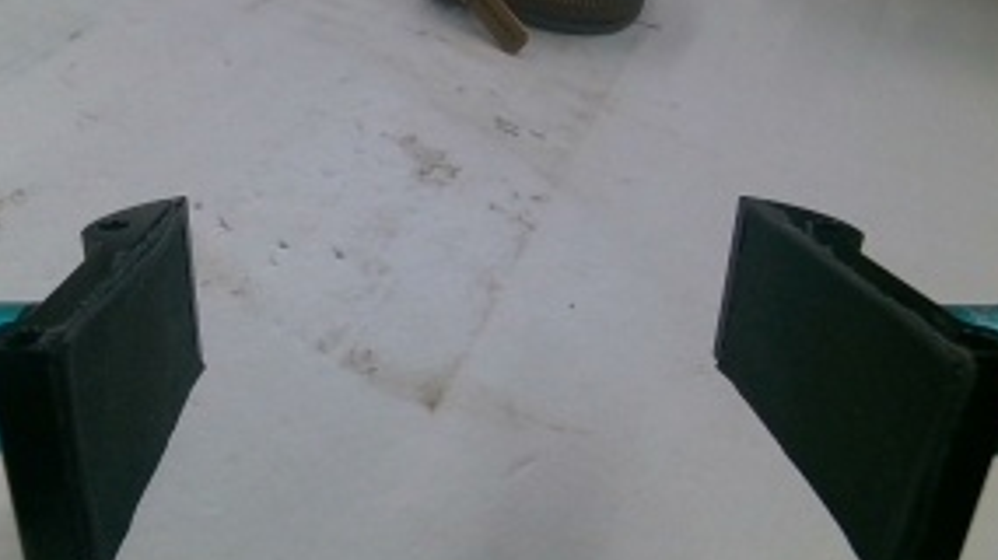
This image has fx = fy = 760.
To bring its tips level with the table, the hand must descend 5.9 cm.
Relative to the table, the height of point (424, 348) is 0.0 cm.
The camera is 14.7 cm above the table.
